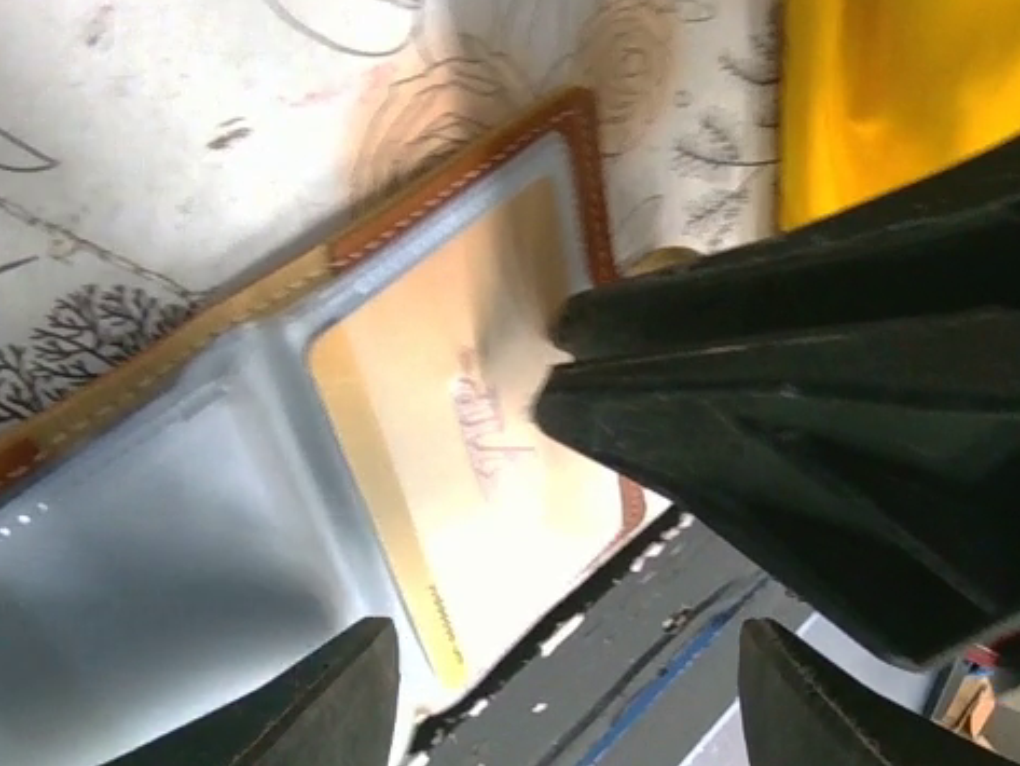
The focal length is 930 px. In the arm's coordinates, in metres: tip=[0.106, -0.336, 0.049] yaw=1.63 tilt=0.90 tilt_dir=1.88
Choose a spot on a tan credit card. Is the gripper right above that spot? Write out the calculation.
Tan credit card: pixel (501, 510)
Going straight down, the gripper lands at: (435, 542)
Error right in the image: about 0.017 m
Error up in the image: about -0.004 m
Image right, in the arm's axes = (cos(yaw), sin(yaw)) = (cos(1.63), sin(1.63)) = (-0.059, 0.998)
Image up, in the arm's axes = (-sin(yaw), cos(yaw)) = (-0.998, -0.059)
Move = error right * image right + error up * image up = 0.017 * (-0.059, 0.998) + (-0.004) * (-0.998, -0.059) = (0.003, 0.017) m
Goal = tip + move = (0.106, -0.336) + (0.003, 0.017) = (0.109, -0.319) m
Distance to move = sqrt(0.003^2 + 0.017^2) = 0.017 m
Lined up (within 0.02 m)? 0.017 < 0.02, so yes
